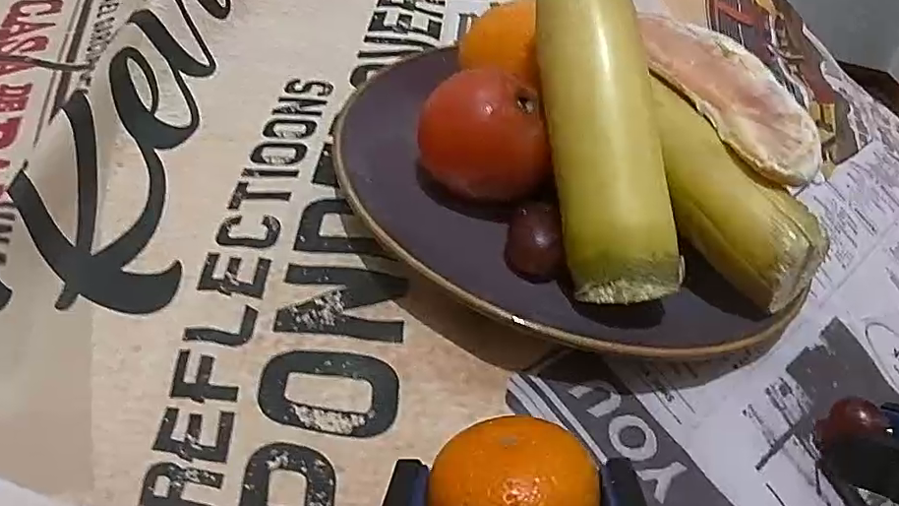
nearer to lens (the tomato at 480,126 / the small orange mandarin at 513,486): The small orange mandarin
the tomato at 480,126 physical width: 0.043 meters
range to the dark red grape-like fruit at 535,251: 0.192 meters
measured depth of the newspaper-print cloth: 0.155 meters
